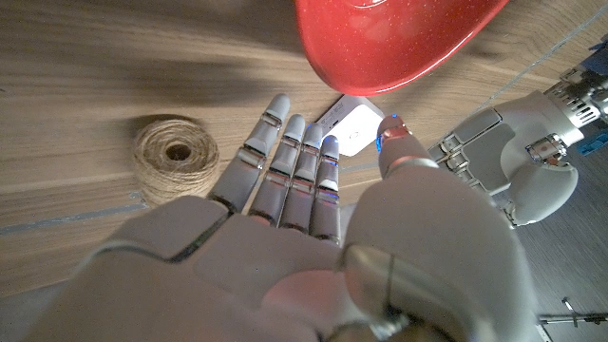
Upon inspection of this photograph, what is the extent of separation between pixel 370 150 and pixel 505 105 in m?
0.208

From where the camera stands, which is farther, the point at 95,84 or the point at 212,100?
the point at 212,100

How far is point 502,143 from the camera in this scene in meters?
0.237

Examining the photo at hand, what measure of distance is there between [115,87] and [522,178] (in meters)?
0.374

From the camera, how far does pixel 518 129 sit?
0.755 feet

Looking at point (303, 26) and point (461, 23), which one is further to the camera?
point (461, 23)

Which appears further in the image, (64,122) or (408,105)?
(408,105)

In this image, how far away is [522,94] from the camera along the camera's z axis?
1.510 feet

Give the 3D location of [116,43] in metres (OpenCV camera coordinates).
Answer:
(-0.123, -0.080, 0.135)

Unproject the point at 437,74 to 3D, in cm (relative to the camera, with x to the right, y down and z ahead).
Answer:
(17.6, -13.1, 28.8)

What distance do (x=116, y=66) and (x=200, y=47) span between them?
0.187 ft

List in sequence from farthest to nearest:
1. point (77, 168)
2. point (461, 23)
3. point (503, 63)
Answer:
1. point (503, 63)
2. point (77, 168)
3. point (461, 23)

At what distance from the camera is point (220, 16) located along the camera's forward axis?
144 millimetres

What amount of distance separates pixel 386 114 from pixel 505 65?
0.683 feet

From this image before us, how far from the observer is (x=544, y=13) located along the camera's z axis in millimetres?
265

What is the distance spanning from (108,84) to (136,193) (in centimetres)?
15.7

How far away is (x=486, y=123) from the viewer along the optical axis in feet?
0.803

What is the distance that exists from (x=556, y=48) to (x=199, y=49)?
53.8 centimetres

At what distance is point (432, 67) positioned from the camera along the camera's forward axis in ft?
0.607

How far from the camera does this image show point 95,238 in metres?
0.321

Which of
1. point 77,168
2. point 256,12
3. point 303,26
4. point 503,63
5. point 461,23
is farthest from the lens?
point 503,63

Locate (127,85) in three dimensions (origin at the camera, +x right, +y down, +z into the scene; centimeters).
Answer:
(-13.5, -6.5, 15.8)

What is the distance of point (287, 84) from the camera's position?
8.27 inches
